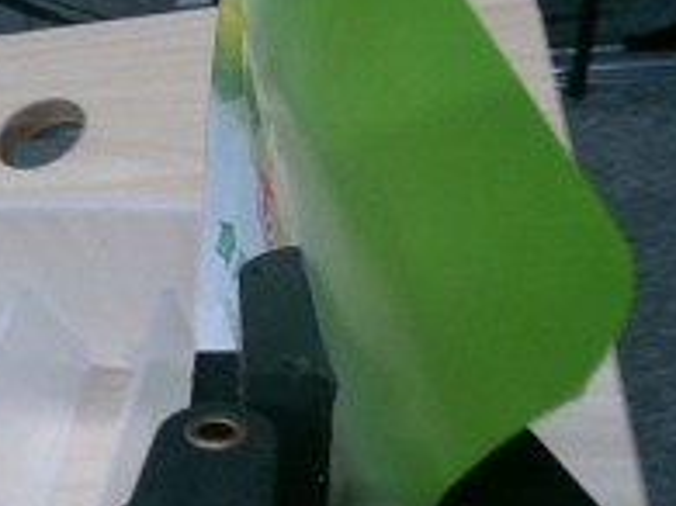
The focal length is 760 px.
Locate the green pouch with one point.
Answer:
(400,199)

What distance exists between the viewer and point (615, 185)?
1.091 metres

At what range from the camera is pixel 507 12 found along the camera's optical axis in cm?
38.6

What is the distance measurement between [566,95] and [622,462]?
1014 mm

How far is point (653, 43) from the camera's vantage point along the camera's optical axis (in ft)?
3.924

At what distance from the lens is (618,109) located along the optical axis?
1.167 meters

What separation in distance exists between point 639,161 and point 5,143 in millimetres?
941

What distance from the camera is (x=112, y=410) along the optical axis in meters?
0.280

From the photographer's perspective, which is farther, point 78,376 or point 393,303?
point 78,376

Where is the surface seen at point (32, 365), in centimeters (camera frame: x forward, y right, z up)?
(24.7, -10.5, -3.9)

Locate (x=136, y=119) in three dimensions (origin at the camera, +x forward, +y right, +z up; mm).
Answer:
(371, -102, 67)

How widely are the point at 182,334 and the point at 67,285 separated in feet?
0.141

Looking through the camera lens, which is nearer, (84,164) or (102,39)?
(84,164)

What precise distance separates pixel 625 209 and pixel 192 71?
819 mm

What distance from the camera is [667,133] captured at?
44.60 inches

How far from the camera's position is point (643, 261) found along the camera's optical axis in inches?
40.15

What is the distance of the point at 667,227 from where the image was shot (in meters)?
1.045

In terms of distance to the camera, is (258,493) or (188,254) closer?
(258,493)
